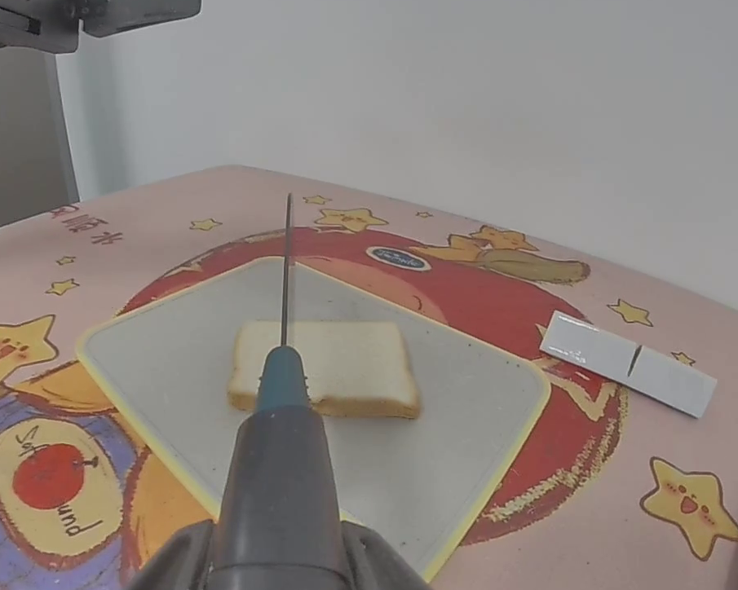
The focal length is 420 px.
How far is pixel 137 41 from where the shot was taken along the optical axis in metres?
0.68

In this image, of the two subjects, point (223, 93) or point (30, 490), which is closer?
point (30, 490)

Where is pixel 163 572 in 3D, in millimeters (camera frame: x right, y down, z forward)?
(-34, 49, 60)

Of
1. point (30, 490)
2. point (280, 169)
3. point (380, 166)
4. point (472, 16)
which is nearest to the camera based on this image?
point (30, 490)

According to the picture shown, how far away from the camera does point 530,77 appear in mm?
398

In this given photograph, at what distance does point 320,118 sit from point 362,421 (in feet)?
1.52

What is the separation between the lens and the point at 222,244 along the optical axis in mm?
377

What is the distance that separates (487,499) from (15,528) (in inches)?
7.80

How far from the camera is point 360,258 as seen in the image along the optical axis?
36.8cm

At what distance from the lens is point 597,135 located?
0.38 metres

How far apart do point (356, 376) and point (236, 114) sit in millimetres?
564

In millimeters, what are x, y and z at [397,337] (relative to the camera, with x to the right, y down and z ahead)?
(17, 25, 244)

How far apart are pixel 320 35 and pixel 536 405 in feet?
1.65

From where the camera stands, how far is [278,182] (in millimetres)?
567

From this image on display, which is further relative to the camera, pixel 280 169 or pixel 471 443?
pixel 280 169

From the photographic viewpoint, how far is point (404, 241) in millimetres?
411

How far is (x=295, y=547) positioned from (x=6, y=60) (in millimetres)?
929

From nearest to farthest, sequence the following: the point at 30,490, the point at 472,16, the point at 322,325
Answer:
1. the point at 30,490
2. the point at 322,325
3. the point at 472,16

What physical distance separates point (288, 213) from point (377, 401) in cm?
30.7

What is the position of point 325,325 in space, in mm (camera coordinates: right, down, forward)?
(-25, 18, 248)

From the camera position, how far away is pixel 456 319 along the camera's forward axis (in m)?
0.29

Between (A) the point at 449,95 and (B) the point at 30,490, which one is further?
(A) the point at 449,95

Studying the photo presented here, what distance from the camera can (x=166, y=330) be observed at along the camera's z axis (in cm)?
24.7
